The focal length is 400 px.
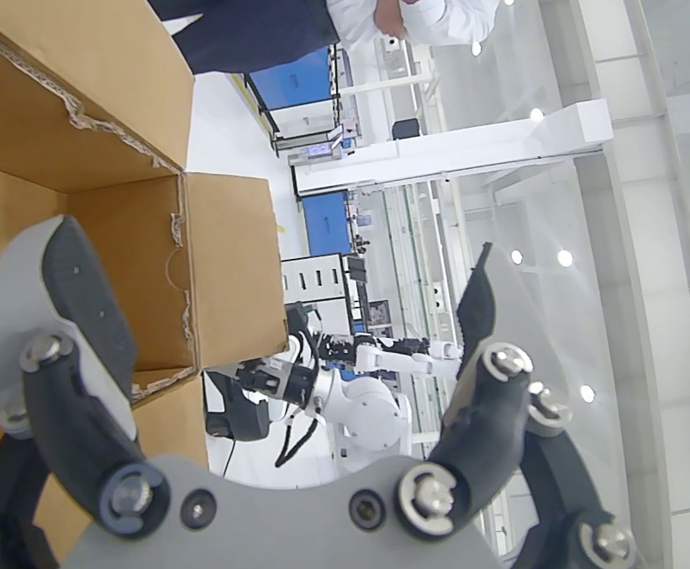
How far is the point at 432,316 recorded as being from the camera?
635.7 centimetres

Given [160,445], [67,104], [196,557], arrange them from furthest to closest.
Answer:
[160,445] > [67,104] > [196,557]

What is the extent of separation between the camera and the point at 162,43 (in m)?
0.350

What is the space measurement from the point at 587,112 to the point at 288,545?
4980 millimetres

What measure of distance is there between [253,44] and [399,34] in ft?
1.335

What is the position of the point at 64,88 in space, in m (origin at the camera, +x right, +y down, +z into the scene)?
(-0.196, -0.136, 0.239)

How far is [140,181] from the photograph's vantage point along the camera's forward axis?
1.408ft

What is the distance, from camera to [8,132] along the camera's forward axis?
268 millimetres

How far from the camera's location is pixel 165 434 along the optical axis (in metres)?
0.347

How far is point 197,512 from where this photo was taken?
6.3cm

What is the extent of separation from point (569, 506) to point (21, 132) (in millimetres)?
388

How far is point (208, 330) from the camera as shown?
44.5 cm

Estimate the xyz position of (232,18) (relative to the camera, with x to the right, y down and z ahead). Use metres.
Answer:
(-0.296, -0.716, 0.965)

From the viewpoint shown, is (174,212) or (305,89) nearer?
(174,212)

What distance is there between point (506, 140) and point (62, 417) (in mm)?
5397

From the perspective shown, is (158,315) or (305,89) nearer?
(158,315)

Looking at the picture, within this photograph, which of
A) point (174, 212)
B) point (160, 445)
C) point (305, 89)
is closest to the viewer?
point (160, 445)

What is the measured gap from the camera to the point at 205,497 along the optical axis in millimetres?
65

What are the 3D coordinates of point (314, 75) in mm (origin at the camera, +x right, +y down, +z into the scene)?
(-300, -2257, 4091)

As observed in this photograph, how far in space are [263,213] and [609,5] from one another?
5014 millimetres

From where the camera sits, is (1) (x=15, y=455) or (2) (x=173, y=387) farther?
(2) (x=173, y=387)

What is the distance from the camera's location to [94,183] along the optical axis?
0.416 metres

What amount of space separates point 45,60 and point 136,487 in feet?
0.911
